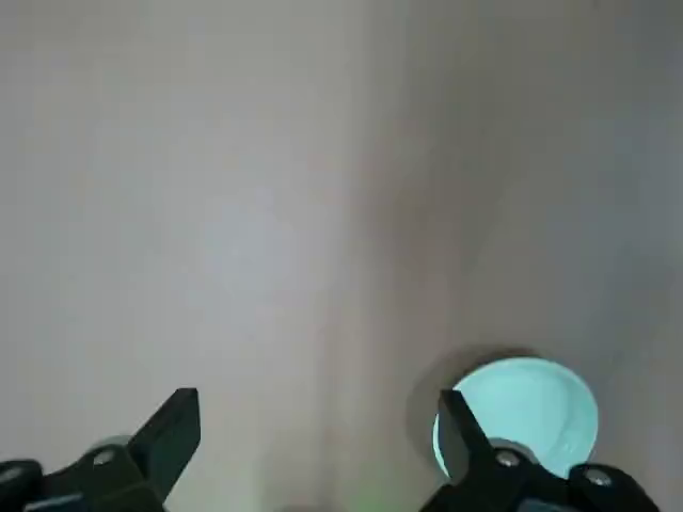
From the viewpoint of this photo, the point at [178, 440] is 12 cm away.
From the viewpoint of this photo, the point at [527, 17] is 41 cm away.
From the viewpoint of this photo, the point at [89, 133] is 44 cm away.
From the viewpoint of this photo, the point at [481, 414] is 51 cm away.
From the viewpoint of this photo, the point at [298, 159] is 45 cm away.
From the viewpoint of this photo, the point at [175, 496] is 55 cm away.
